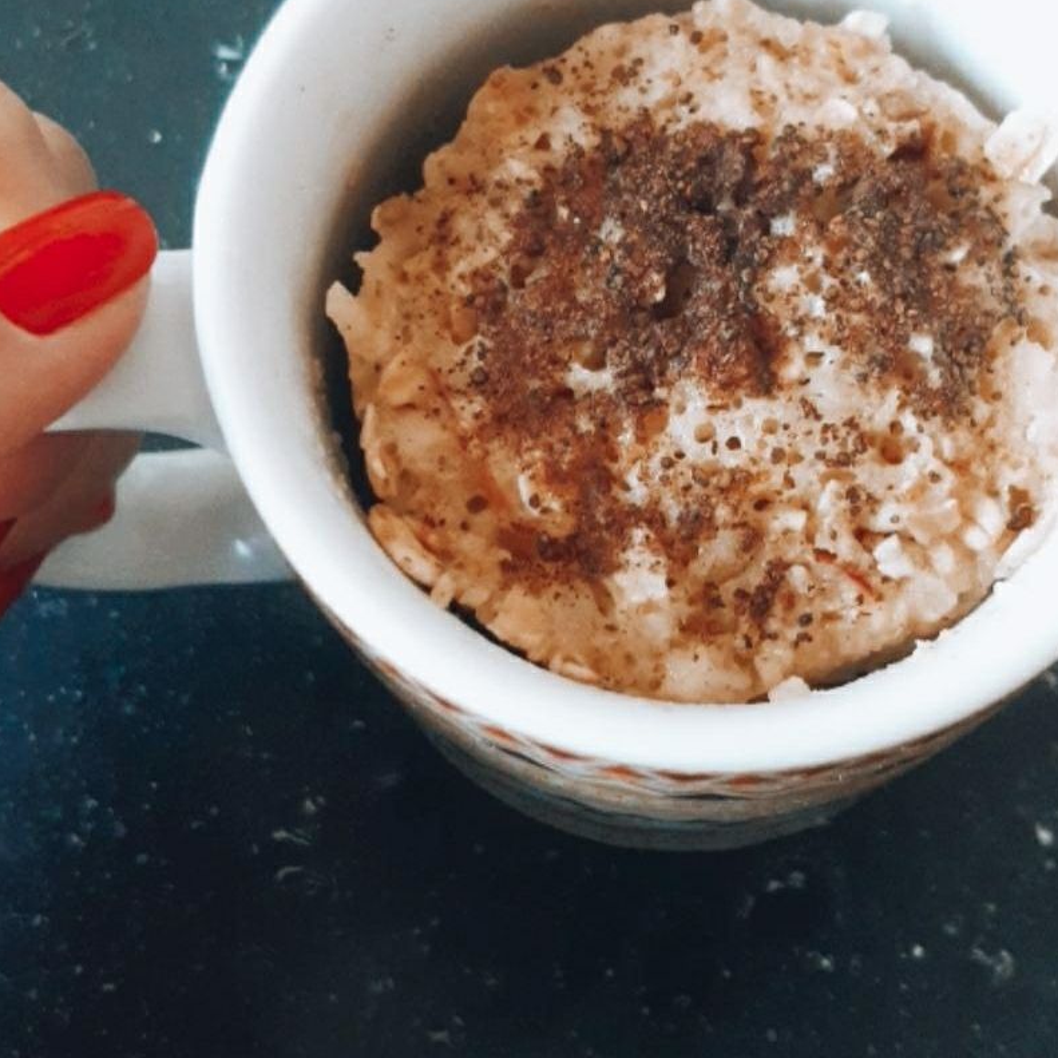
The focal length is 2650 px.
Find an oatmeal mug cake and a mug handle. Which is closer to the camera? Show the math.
Oatmeal mug cake: at (721, 357), depth ≈ 23.1 cm
Mug handle: at (165, 484), depth ≈ 26.2 cm
Compare the depths: 23.1 < 26.2
Closer to the camera: oatmeal mug cake
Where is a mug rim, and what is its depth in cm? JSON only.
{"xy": [619, 713], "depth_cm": 20.9}
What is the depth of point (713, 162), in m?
0.241
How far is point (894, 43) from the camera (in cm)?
25.2
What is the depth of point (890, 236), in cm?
23.7
